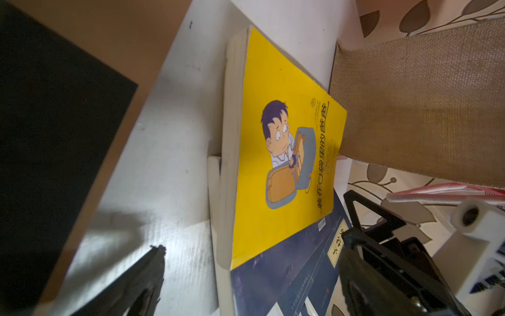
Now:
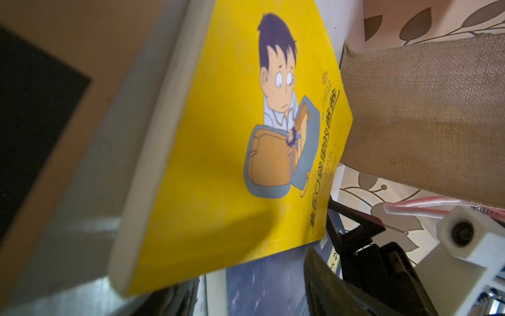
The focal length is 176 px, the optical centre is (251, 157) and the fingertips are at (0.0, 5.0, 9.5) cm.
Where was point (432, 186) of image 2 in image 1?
[422, 169]
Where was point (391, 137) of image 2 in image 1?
[384, 126]
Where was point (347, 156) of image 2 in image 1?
[345, 146]
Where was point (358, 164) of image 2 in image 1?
[354, 153]
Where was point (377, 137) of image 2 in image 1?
[371, 126]
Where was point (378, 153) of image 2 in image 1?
[372, 141]
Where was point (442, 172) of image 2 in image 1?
[431, 155]
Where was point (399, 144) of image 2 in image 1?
[392, 132]
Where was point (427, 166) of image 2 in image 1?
[418, 151]
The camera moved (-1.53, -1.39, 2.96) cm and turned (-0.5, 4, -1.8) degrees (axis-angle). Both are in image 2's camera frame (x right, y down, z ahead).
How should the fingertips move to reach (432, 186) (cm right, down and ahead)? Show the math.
In image 1: (422, 169)
Lens distortion: small
Corrected for the turn = (422, 169) rotated by (0.5, -4, 1.8) degrees = (399, 172)
Shift in x = 399 − 432 = -33 px
Pixels from centre = 399 − 251 = 148 px
Depth = (focal length × move right − pixels from centre × move ahead) ÷ shift = (176 × (-1.53) − 148 × 2.96) ÷ (-33) = (-269.28 − 438.08) ÷ (-33) = -707.36 ÷ (-33) = 21.4 cm
Right of the camera ≈ 22.0 cm
Down from the camera ≈ 3.3 cm
From the fingertips = (right, down, depth) − fingertips = (22.0, 3.3, 21.4) − (0.0, 5.0, 9.5) = (22.0, -1.7, 11.9) cm
Between the fingers? no
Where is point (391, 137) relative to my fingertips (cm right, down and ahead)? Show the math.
In image 1: (384, 126)
Lens distortion: small
Corrected for the turn = (384, 126) rotated by (0.5, -4, 1.8) degrees = (367, 130)
Shift in x = 367 − 391 = -24 px
Pixels from centre = 367 − 251 = 116 px
Depth = (focal length × move right − pixels from centre × move ahead) ÷ shift = (176 × (-1.53) − 116 × 2.96) ÷ (-24) = (-269.28 − 343.36) ÷ (-24) = -612.64 ÷ (-24) = 25.5 cm
Right of the camera ≈ 20.2 cm
Down from the camera ≈ -2.6 cm
From the fingertips = (right, down, depth) − fingertips = (20.2, -2.6, 25.5) − (0.0, 5.0, 9.5) = (20.2, -7.6, 16.0) cm
Between the fingers? no
